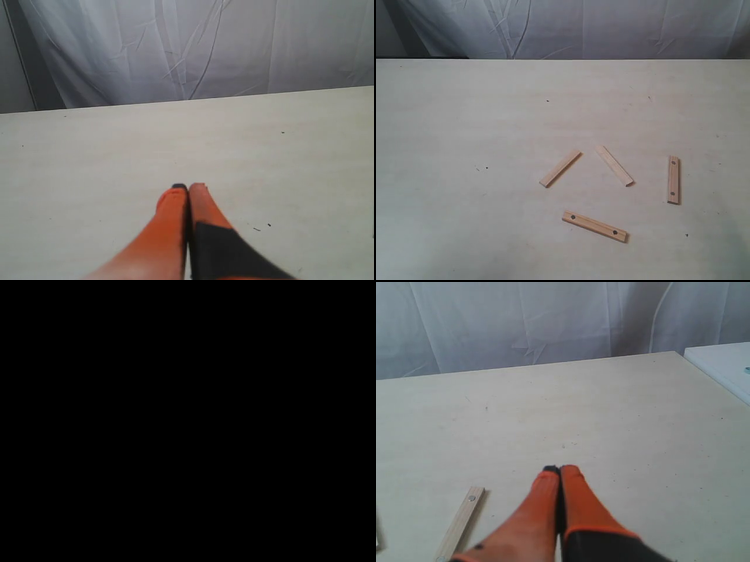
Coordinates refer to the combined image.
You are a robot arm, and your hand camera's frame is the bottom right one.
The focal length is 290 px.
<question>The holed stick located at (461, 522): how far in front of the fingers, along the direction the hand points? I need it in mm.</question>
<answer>152 mm or so.</answer>
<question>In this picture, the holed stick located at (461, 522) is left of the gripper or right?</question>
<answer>Left for the holed stick located at (461, 522).</answer>
